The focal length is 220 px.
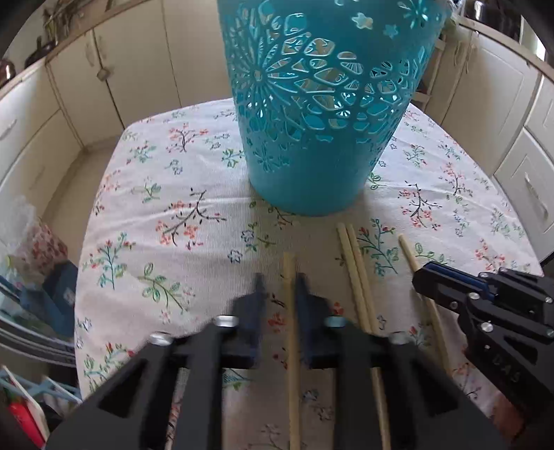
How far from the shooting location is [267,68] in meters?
0.074

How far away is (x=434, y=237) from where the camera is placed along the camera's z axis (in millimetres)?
149

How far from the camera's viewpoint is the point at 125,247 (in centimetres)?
13.6

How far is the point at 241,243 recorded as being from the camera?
144 mm

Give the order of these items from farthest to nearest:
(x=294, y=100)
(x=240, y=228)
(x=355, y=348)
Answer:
(x=240, y=228), (x=294, y=100), (x=355, y=348)

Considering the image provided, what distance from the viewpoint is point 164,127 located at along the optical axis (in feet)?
0.742

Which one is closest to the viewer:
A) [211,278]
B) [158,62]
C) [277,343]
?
[277,343]

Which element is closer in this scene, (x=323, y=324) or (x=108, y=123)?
(x=323, y=324)

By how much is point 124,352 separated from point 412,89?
224mm

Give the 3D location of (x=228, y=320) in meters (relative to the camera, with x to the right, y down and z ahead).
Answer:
(-0.020, 0.039, 0.079)

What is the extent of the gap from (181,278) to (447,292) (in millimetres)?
167

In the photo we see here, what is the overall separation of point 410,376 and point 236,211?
147 millimetres

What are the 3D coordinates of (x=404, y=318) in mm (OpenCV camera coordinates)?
(83, 61, 114)

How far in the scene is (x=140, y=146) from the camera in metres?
0.204

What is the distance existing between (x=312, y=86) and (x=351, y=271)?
0.110 meters

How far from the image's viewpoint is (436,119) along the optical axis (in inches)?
25.54

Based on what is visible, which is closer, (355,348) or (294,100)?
(355,348)

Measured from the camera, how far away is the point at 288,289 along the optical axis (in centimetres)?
12.7

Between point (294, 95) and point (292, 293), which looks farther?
point (292, 293)

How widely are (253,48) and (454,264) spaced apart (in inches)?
7.99

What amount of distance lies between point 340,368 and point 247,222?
0.388 ft

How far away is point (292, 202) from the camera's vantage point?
0.149m

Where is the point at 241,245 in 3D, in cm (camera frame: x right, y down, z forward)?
(-2.4, 1.3, 14.3)
